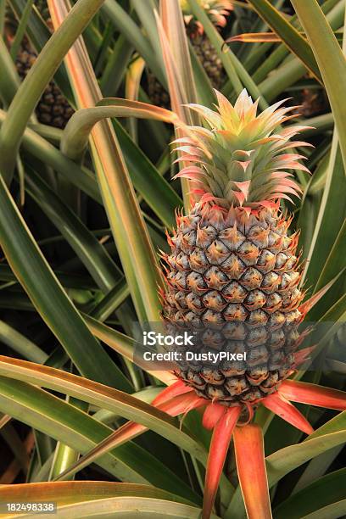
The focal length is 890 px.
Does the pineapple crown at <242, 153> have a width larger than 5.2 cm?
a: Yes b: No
a
